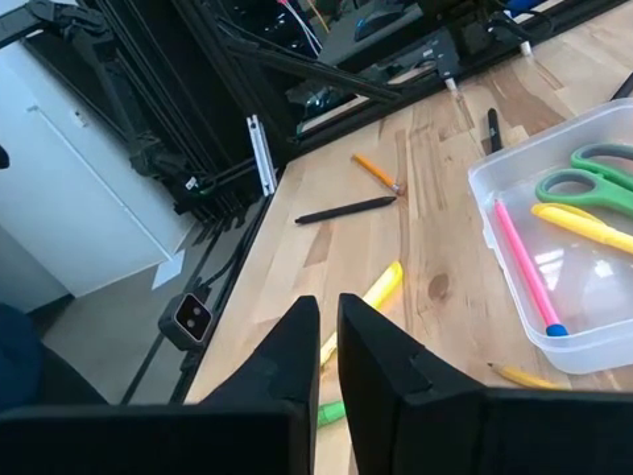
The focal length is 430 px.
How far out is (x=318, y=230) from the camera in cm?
53.4

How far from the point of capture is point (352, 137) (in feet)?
2.394

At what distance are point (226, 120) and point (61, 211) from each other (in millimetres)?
1472

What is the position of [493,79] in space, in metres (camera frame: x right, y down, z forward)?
(0.248, -0.221, 0.618)

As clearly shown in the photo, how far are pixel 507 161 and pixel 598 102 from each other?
0.475 feet

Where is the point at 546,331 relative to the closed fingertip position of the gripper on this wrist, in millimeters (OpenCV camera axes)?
(133, 37, 153)

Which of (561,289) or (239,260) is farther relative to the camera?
(239,260)

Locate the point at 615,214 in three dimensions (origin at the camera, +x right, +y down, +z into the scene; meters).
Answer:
(0.207, -0.016, 0.312)

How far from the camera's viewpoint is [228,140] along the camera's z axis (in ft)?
10.224

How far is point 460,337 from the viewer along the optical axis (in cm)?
30.5

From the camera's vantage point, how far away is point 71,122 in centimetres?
290.1

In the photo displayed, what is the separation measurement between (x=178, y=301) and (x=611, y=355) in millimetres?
370

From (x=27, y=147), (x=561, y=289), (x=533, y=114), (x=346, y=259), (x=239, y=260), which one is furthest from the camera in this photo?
(x=27, y=147)

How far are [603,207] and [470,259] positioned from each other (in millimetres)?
98

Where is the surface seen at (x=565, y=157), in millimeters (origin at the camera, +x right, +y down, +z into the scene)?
(209, -67, 375)

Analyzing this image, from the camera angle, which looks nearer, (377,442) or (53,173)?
(377,442)

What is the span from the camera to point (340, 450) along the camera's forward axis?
10.99 inches

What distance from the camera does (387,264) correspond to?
1.350 feet

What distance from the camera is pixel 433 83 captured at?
692mm

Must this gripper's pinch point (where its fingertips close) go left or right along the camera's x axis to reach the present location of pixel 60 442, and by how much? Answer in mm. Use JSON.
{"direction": "left", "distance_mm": 23}

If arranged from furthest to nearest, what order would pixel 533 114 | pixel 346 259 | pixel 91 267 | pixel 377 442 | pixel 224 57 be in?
pixel 91 267 → pixel 224 57 → pixel 533 114 → pixel 346 259 → pixel 377 442

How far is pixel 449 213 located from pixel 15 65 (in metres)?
3.248

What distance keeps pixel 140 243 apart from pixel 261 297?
10.281 feet

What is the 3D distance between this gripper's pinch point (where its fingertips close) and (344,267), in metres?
0.333

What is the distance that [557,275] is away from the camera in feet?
0.991

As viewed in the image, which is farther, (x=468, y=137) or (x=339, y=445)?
(x=468, y=137)

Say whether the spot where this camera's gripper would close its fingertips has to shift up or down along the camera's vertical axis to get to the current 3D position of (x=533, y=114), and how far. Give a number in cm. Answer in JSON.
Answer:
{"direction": "up", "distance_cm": 15.6}
